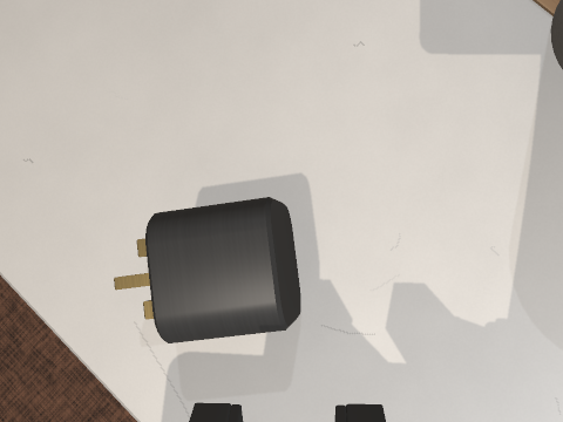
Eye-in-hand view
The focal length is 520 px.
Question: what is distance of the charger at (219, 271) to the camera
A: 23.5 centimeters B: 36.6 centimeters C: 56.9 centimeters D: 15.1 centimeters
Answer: D

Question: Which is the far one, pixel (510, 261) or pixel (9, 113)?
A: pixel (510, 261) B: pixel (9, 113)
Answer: B

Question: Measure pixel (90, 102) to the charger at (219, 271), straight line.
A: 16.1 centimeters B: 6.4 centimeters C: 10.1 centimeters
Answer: C

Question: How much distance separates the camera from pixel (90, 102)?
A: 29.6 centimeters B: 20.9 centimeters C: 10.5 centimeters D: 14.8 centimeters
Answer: B

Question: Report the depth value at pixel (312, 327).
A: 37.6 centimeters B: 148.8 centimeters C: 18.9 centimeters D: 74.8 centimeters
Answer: C

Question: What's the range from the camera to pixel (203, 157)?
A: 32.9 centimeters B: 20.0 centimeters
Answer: B

